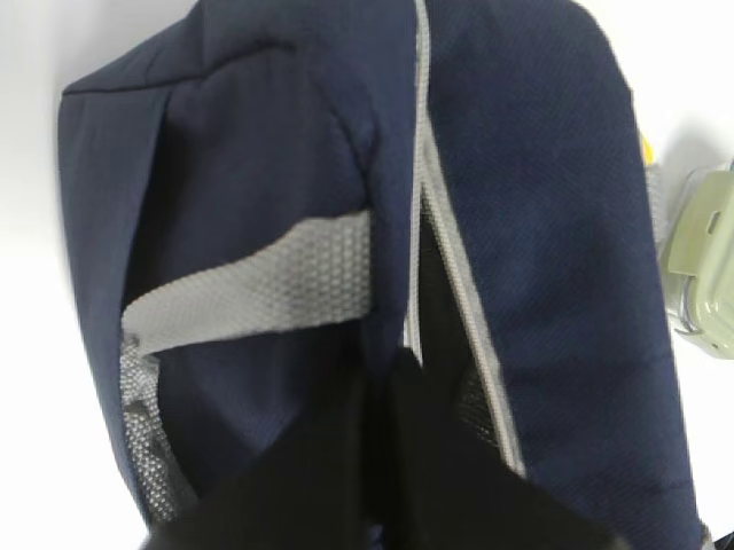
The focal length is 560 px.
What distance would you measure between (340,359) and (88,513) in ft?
0.834

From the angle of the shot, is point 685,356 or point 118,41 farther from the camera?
point 685,356

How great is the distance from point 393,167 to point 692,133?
405mm

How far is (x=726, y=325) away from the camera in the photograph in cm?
38.3

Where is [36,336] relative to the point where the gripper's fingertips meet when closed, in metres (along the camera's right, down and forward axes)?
(-0.161, 0.007, 0.153)

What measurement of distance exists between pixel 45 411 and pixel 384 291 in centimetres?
24.9

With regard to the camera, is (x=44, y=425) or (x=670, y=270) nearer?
(x=44, y=425)

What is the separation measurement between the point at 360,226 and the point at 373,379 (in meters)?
0.032

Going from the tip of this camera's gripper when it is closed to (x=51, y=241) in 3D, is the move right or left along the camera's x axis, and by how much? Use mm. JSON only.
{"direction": "left", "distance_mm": 153}

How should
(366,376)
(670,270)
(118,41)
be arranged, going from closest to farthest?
(366,376)
(118,41)
(670,270)

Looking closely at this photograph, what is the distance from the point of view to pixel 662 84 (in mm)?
399

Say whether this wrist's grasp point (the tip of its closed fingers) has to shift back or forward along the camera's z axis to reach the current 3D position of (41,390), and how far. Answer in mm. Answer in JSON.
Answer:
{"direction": "forward", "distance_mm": 156}

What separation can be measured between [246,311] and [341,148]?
35mm

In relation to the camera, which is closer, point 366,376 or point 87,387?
point 366,376

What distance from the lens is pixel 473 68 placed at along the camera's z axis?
119 millimetres

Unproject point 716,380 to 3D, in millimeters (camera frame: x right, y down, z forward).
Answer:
(302, 108, 492)

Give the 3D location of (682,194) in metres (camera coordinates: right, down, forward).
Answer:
(0.228, -0.045, 0.411)

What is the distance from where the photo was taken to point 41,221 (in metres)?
0.270

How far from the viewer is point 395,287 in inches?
3.92

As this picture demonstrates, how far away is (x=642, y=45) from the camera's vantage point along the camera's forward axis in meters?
0.387

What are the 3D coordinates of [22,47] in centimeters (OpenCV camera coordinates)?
(-15.8, -9.6, 26.1)

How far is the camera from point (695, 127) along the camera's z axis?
42.1cm

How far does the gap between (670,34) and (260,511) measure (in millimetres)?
446

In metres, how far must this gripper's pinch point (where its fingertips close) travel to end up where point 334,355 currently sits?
0.021

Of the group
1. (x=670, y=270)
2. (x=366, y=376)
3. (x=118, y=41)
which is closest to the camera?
(x=366, y=376)

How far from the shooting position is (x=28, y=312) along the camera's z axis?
27.1cm

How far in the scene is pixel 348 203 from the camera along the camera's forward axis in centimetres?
9.7
